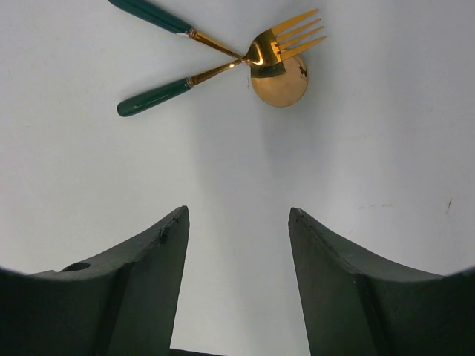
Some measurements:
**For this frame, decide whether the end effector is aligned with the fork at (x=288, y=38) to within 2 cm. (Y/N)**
N.

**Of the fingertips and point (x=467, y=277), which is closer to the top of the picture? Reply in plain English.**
The fingertips are nearer the top of the picture than point (x=467, y=277).

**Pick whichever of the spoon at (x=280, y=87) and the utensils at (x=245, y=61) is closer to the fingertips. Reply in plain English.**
If you compare the spoon at (x=280, y=87) and the utensils at (x=245, y=61), the one nearest the gripper jaws is the spoon.

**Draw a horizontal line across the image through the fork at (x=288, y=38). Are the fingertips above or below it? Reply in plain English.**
The fingertips appear below the fork at (x=288, y=38) in the image.

